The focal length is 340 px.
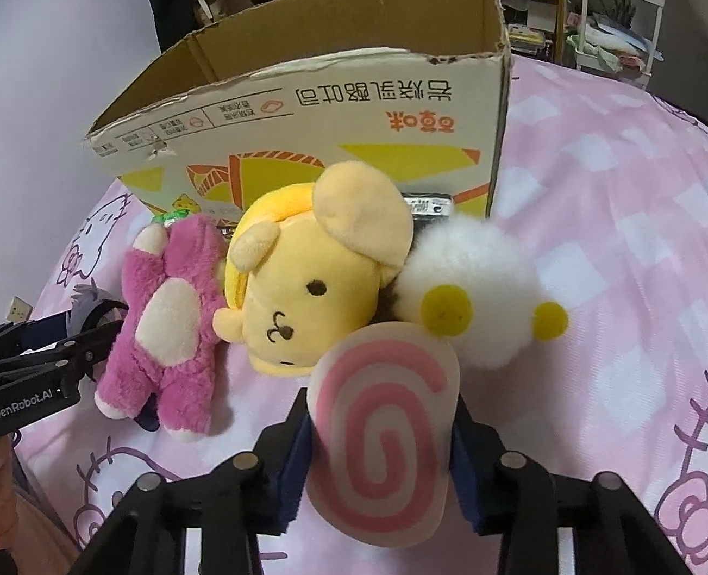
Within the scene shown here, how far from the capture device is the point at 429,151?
4.89 inches

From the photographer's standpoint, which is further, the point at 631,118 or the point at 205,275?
the point at 631,118

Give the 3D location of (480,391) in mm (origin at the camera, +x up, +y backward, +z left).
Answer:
(-46, -138, -57)

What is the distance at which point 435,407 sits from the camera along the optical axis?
95 mm

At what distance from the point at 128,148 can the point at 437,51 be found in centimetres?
21.3

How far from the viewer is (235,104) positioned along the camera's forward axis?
0.118 metres

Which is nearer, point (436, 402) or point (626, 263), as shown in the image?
point (436, 402)

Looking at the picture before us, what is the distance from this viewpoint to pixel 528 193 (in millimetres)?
179

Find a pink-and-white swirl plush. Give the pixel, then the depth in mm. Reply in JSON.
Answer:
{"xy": [380, 439], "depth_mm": 95}

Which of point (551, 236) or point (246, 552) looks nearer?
point (246, 552)

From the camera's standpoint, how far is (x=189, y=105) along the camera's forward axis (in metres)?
0.119

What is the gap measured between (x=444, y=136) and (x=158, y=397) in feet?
0.565

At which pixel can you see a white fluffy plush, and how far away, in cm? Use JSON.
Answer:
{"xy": [478, 298], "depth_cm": 10.9}

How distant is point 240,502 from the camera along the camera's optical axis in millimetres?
61

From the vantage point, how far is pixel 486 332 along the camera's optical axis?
0.362 ft

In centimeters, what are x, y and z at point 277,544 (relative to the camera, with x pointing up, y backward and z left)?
(-12.7, -12.9, 4.1)

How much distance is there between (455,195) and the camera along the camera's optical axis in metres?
0.144

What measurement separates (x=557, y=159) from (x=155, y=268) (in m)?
0.250

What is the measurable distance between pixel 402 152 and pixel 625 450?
16.7 centimetres
